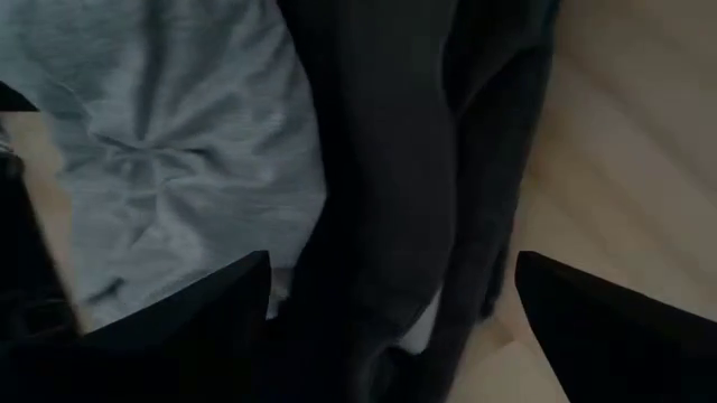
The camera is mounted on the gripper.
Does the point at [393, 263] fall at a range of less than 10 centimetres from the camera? no
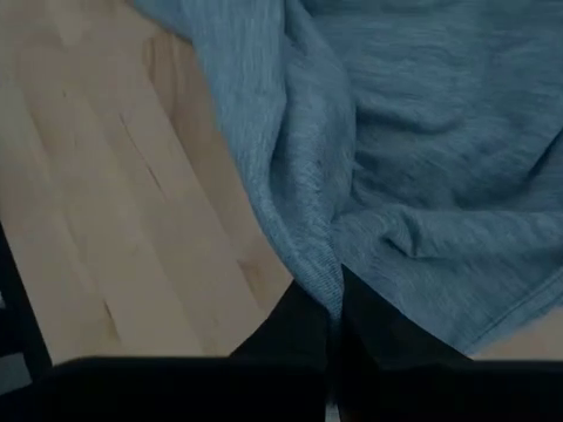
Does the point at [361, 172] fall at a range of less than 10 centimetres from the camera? no
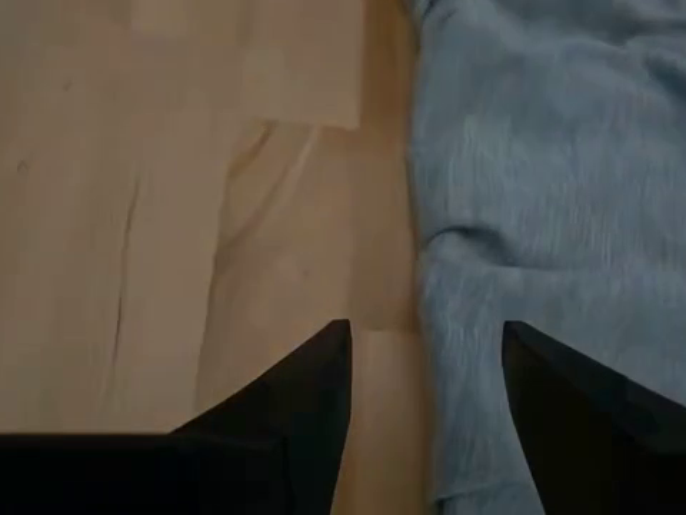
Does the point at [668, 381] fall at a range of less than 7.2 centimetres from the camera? no
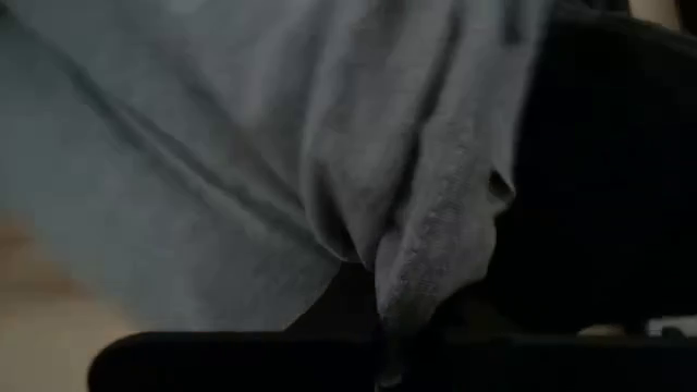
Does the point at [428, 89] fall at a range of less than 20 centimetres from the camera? yes
